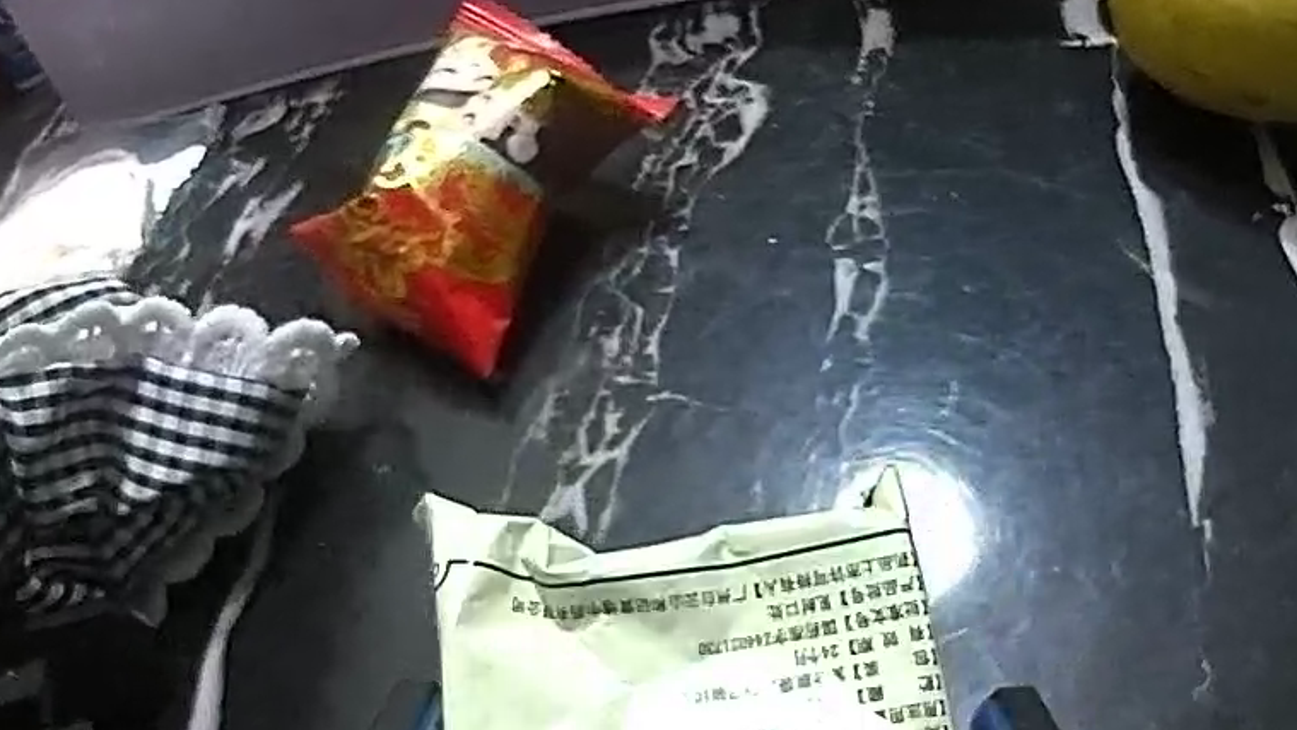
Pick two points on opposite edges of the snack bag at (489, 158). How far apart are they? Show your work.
Physical span ≈ 5.8 cm
Edges: (383, 314), (565, 48)
Span in pixels = √((565 - 383)² + (314 - 48)²) = 322 px
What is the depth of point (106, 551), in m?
0.147
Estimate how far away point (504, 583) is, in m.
0.119
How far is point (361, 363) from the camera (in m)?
0.191
